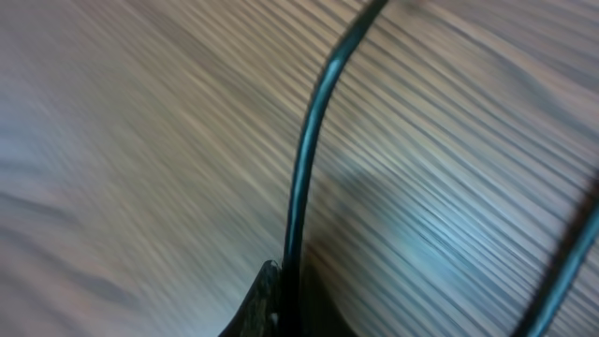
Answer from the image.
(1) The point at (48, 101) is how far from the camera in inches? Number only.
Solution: 5.5
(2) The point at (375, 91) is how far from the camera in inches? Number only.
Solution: 4.5
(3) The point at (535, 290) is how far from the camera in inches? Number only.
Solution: 3.6
